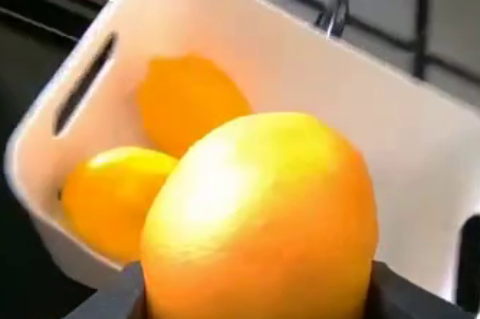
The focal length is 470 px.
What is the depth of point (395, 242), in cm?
23.7
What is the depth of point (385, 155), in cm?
24.5
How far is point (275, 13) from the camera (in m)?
0.218
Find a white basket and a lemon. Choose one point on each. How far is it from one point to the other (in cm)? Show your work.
White basket: pixel (437, 153), depth ~ 23.8 cm
Lemon: pixel (191, 99), depth ~ 22.7 cm
Difference across the image ~ 12.7 cm
Depth difference = 23.8 - 22.7 = 1.1 cm
Straight-line distance = sqrt(difference across the image**2 + depth difference**2) = sqrt(12.7**2 + 1.1**2) = 12.7 cm
